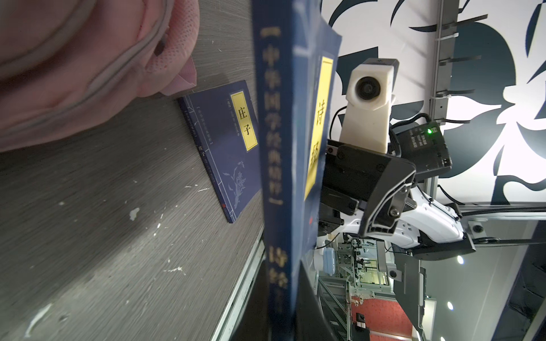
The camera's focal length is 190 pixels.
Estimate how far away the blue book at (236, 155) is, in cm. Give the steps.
Real span ≈ 18.2 cm
Edges: (210, 89), (253, 196)
Apparent span = √((253 − 210)² + (196 − 89)²) = 115 px
Distance from the camera = focal length × real span ÷ apparent span = 190 × 18.2 ÷ 115 = 30.1 cm
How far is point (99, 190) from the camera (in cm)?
15.1
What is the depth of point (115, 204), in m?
0.160
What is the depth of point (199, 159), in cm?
25.5
